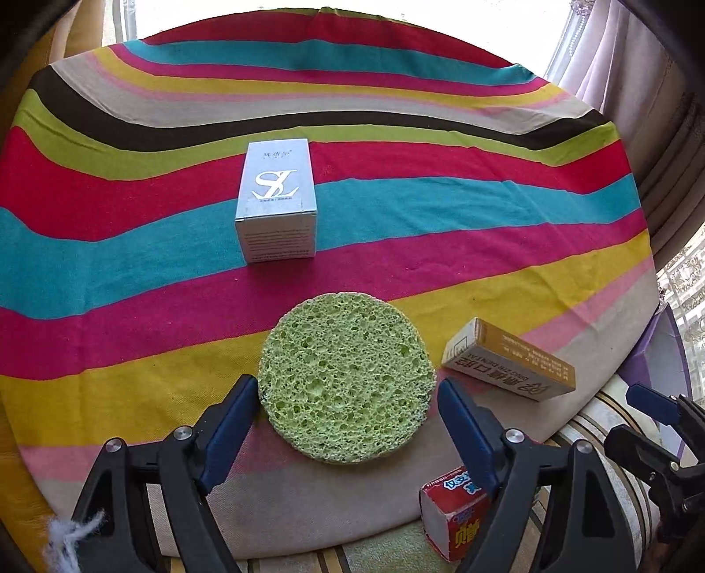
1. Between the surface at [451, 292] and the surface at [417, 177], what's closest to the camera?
surface at [451, 292]
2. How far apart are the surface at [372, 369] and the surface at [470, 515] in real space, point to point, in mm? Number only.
77
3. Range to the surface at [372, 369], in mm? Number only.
115
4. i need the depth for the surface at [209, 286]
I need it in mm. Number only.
139
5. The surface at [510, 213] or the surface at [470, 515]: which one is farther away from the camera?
surface at [510, 213]
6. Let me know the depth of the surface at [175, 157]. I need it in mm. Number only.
193
